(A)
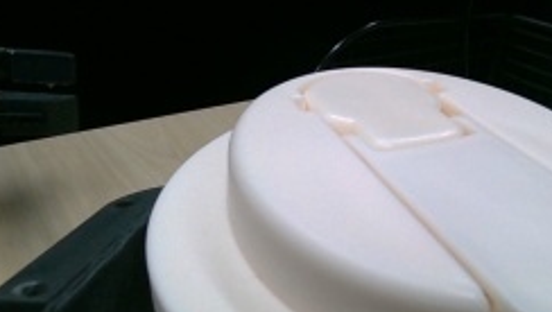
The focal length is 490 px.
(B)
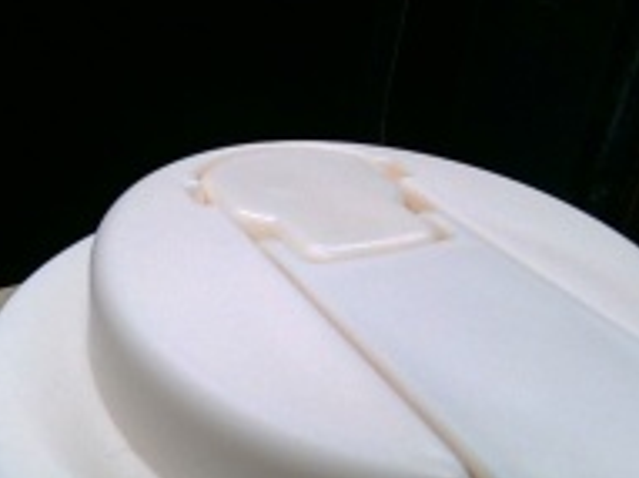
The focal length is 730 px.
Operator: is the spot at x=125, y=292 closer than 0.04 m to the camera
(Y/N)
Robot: N
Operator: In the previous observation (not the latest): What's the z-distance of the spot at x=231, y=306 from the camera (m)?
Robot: 0.064 m
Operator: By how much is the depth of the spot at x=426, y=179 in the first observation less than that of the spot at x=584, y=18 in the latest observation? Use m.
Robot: 1.442 m
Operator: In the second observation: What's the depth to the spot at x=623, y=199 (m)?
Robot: 1.994 m
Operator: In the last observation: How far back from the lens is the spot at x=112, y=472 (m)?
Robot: 0.061 m
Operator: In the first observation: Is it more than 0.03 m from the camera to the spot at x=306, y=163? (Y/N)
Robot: Y
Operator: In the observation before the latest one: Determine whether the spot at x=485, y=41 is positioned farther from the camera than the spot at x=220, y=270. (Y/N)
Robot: Y
